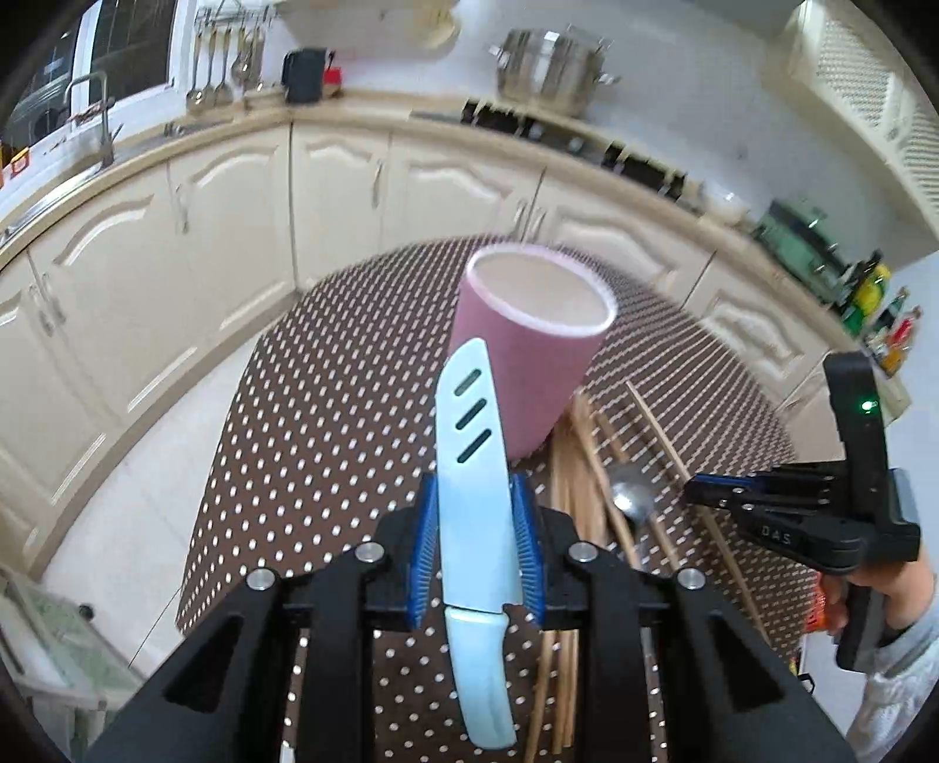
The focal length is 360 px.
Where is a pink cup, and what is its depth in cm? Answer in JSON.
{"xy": [529, 347], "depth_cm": 16.0}
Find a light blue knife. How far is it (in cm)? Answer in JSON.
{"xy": [473, 470], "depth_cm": 12.0}
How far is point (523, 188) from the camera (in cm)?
70.3
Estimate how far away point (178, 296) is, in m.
0.759
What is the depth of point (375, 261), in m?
0.361
